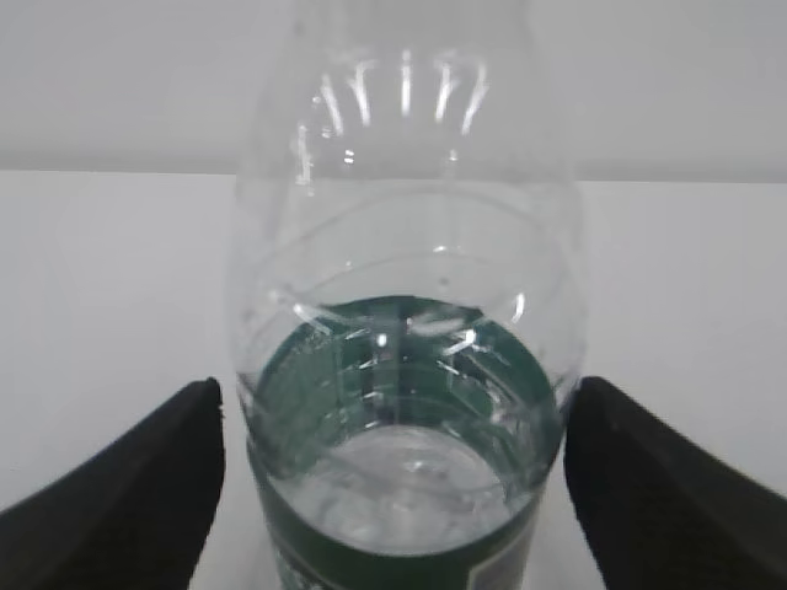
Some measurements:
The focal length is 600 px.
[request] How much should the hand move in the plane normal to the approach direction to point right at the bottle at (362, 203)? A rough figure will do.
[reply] 0.01 meters to the left, then 0.03 meters down.
